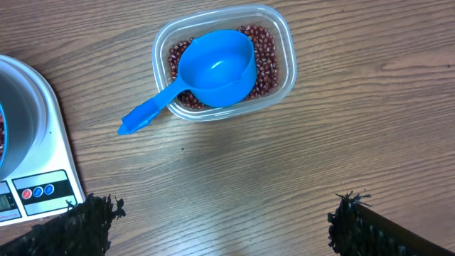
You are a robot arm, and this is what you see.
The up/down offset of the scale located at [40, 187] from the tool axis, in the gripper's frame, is 13 cm down.
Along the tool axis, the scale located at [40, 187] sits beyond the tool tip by 17 cm.
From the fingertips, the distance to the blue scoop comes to 24 cm.
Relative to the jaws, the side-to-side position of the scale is 25 cm left.
